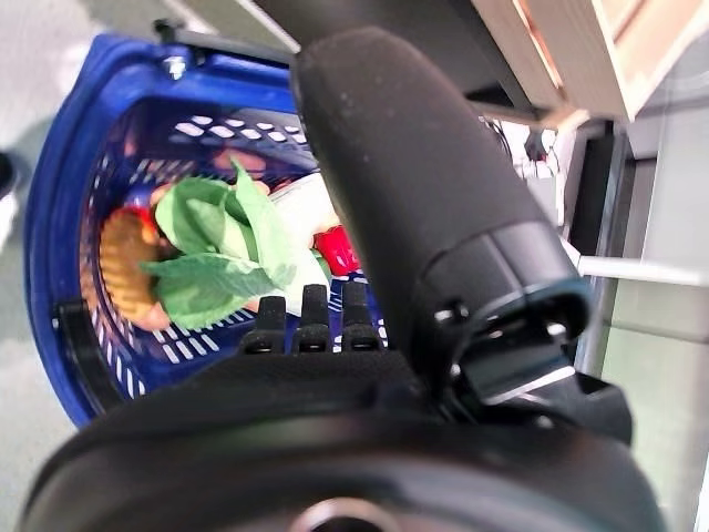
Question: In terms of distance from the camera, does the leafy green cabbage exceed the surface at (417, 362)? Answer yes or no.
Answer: Yes

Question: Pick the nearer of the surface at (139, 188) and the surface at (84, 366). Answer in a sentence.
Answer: Of the surface at (139, 188) and the surface at (84, 366), the lower depth value goes to the surface at (84, 366).

